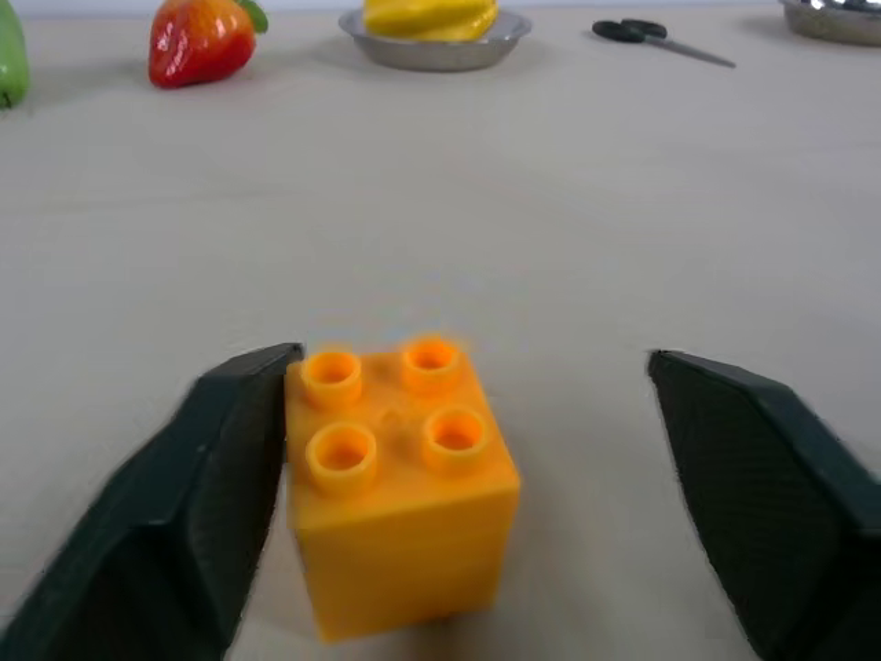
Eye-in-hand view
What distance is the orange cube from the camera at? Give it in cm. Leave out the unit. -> 8.1
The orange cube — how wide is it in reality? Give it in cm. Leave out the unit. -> 3.4
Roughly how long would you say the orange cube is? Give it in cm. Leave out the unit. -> 5.1
